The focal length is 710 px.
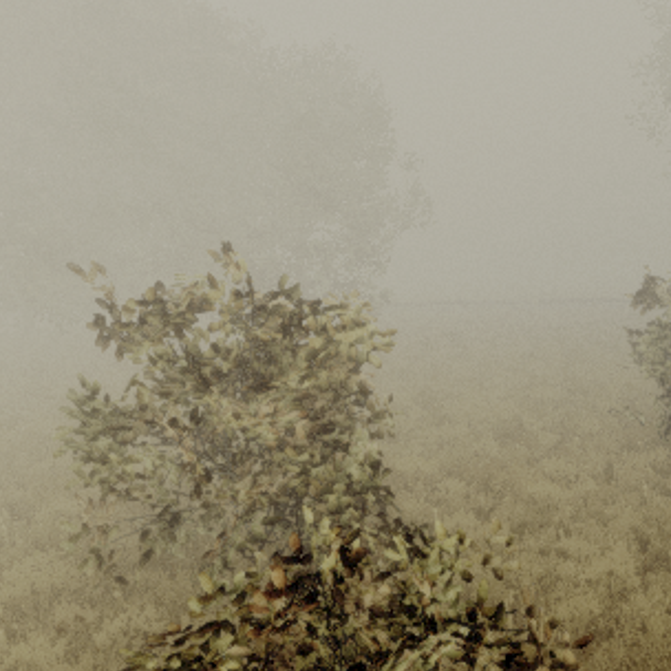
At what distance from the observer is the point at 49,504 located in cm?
1045

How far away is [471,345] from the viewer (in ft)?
82.3

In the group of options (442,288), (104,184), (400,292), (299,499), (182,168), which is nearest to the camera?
(299,499)

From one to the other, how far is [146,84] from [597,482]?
79.4ft

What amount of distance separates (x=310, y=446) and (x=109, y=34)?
23676 millimetres

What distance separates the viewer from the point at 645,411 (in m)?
14.5

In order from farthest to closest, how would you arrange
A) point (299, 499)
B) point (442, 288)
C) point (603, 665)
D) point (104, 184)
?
point (442, 288)
point (104, 184)
point (299, 499)
point (603, 665)

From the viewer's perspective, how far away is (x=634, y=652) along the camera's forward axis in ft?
18.8

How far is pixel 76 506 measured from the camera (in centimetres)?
1057

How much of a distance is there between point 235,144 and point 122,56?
5195 millimetres

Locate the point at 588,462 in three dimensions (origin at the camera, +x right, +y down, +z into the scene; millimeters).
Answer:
(4199, 2105, 11111)

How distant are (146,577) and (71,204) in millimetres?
26534

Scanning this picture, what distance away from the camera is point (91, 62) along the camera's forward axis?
28.3 m

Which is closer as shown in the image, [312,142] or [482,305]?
[312,142]

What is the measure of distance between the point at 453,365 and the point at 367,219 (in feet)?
32.2

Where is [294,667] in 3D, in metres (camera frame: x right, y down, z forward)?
(-0.15, 1.45, 3.18)

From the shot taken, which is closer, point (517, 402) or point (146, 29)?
point (517, 402)

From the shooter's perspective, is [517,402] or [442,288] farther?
[442,288]

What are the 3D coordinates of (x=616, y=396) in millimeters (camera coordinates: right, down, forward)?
(6633, 1430, 15661)

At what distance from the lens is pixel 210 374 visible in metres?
7.16

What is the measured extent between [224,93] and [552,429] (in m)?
20.2

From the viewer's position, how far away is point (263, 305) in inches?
266
